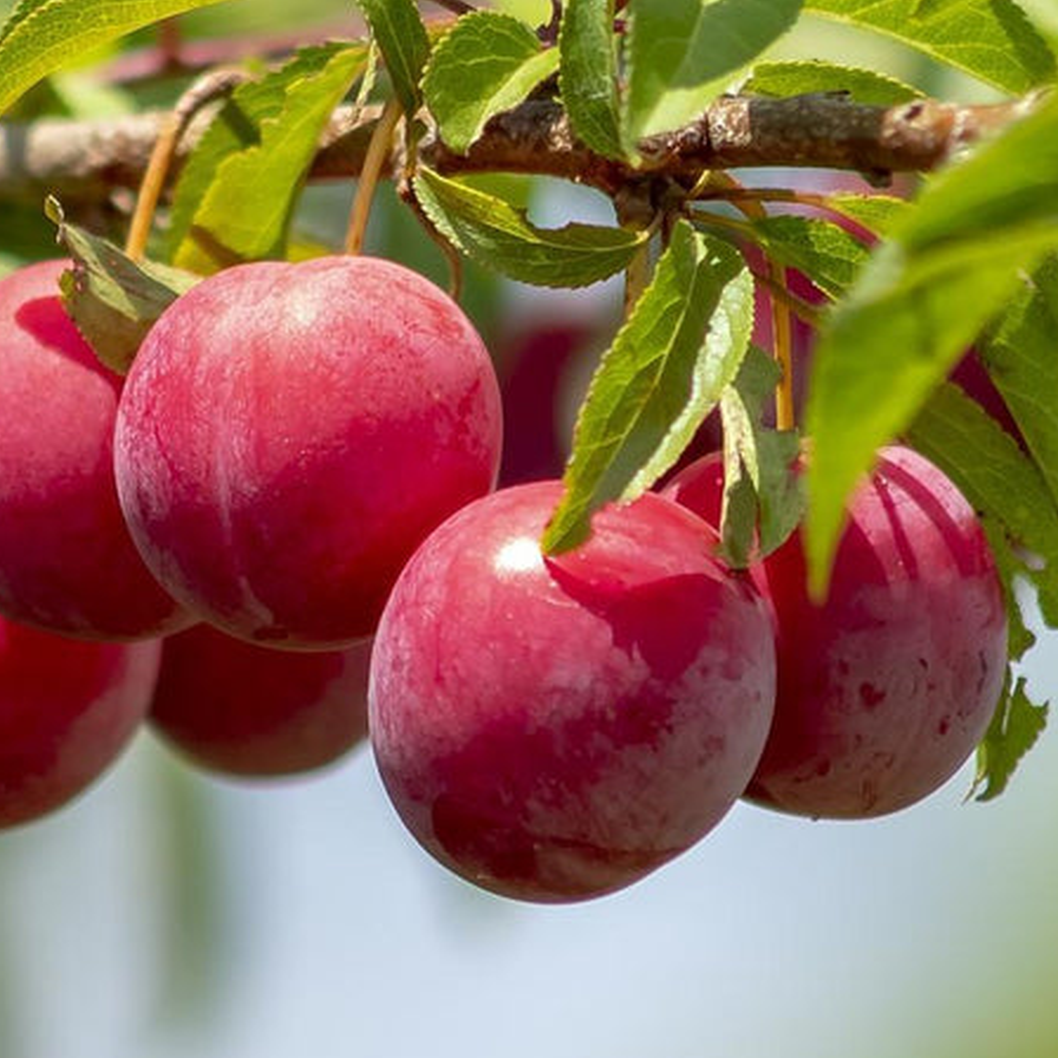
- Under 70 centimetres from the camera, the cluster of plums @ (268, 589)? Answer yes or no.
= Yes
